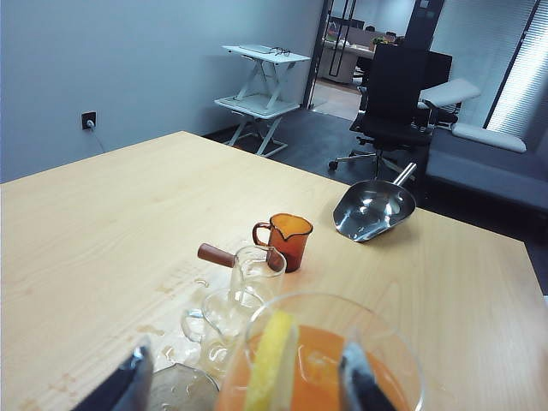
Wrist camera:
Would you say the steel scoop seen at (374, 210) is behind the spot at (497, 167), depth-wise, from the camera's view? No
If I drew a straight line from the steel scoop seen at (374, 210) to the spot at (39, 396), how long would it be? 0.56 m
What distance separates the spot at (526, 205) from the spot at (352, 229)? 2.23 m
